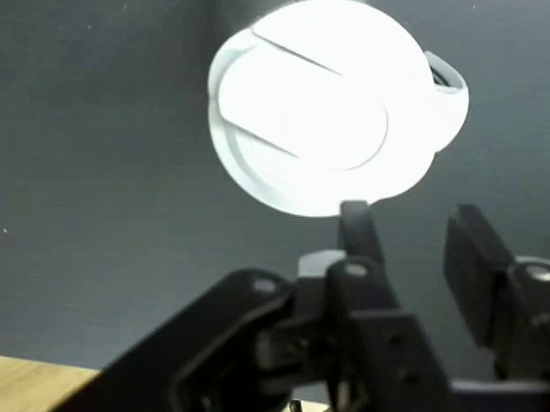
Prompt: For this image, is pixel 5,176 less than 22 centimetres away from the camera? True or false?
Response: false

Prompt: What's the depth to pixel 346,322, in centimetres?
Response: roughly 10.6 centimetres

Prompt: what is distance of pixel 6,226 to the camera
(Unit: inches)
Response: roughly 20.5 inches

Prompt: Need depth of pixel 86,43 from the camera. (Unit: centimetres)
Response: roughly 45.9 centimetres

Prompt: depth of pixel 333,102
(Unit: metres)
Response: roughly 0.239 metres

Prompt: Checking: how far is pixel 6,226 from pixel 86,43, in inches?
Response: roughly 6.6 inches

